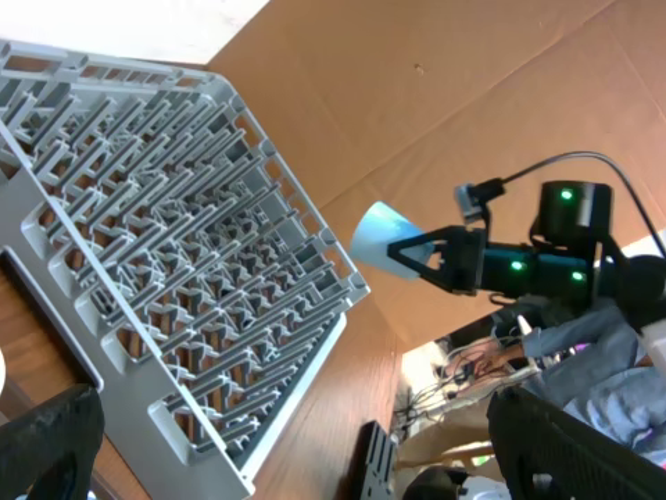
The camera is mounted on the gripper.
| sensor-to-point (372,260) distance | 53.0 centimetres. |
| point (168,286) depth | 52.2 centimetres. |
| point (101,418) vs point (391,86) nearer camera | Point (101,418). |
